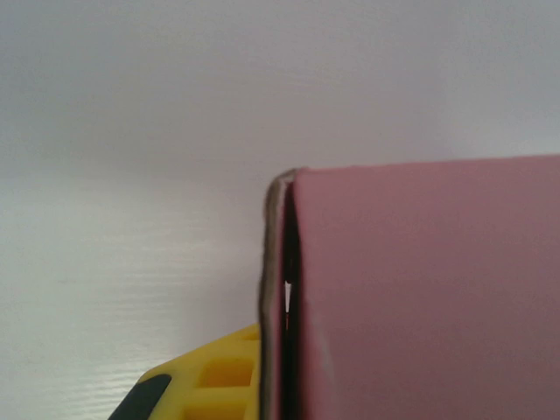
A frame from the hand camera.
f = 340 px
1. Work out how far pixel (266, 261) is from the camera's viewpoint. (in metres) Roughly is fine. Return JSON.
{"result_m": 0.19}
2. Measure how far pixel (266, 261) and pixel (187, 175) are from each other. (in metres) Roughly is fine. Return JSON.
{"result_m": 0.06}
3. Calculate the distance from pixel (115, 99) to pixel (217, 14). (in metres) Roughly is fine. Return JSON.
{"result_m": 0.07}
